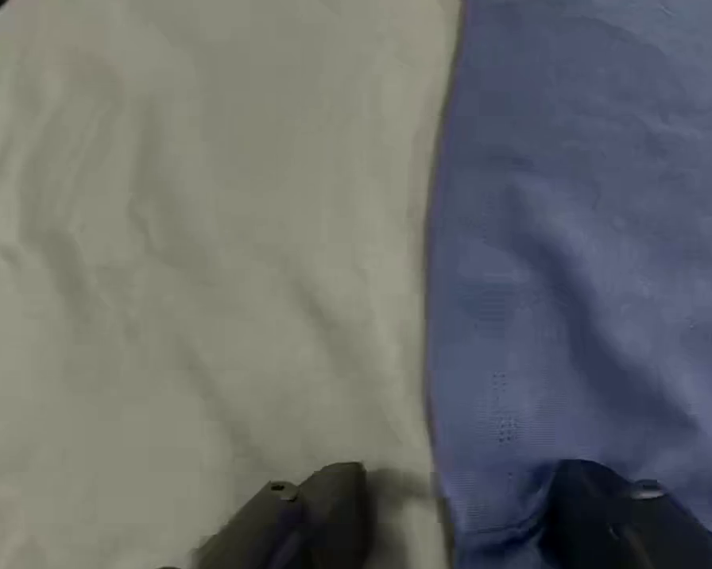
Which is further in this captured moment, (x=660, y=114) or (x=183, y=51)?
(x=183, y=51)

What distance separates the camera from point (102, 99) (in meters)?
0.226

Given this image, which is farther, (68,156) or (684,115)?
(68,156)

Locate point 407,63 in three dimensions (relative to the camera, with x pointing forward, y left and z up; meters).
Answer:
(0.172, -0.018, 0.091)

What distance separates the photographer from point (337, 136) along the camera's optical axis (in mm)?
164

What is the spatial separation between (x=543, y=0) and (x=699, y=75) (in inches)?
3.21

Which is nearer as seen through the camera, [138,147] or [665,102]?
[665,102]

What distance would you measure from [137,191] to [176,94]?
0.059 metres

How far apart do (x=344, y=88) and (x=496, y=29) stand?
7.3cm

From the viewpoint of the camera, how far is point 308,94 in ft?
0.574

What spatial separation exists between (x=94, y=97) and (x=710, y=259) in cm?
32.8

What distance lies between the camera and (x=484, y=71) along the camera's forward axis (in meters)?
0.165

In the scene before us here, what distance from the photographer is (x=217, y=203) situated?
0.167 metres

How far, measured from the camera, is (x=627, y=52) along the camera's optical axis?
6.26 inches

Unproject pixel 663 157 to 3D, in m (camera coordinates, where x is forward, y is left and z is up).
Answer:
(0.153, -0.126, 0.054)

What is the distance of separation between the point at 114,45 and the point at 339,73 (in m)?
0.196

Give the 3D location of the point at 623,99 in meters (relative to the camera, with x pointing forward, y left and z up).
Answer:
(0.161, -0.113, 0.082)

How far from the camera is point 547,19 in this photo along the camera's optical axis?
165mm

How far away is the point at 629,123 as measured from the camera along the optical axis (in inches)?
6.27

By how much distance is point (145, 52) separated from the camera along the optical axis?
23.8 centimetres

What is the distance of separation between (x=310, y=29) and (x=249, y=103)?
5.3 cm
